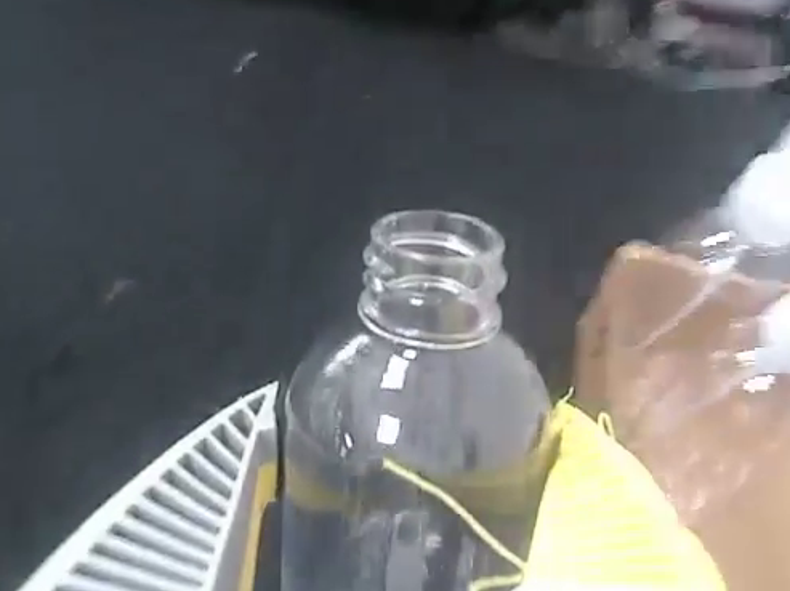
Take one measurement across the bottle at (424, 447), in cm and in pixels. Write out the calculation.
Physical span: about 4.0 cm
Endpoints: (284, 443), (540, 451)
Apparent span = sqrt((540 - 284)^2 + (451 - 443)^2) = 256 px
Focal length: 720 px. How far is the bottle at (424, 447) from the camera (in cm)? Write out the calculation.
Distance = focal length * physical span / apparent span = 720 * 4.0 / 256 = 11.2 cm
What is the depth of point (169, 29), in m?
0.42
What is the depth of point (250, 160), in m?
0.36
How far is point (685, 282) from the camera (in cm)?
27.0
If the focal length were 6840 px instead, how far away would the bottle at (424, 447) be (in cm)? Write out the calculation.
Distance = focal length * physical span / apparent span = 6840 * 4.0 / 256 = 106.9 cm
